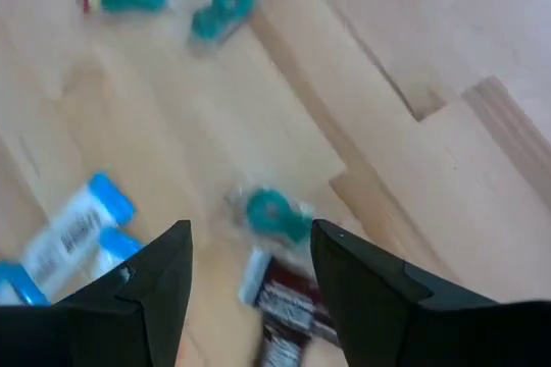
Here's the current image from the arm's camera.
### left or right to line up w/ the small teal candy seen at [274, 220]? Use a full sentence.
In this image, the small teal candy seen at [274, 220] sits on the gripper's right.

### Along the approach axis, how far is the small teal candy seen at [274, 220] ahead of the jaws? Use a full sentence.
Along the gripper's pointing direction, the small teal candy seen at [274, 220] lies ahead of the fingertips by 0.08 metres.

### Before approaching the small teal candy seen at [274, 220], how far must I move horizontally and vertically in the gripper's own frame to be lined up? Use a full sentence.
The sideways and vertical offset from the gripper's axis to the small teal candy seen at [274, 220] is 0.02 metres right and 0.03 metres down.

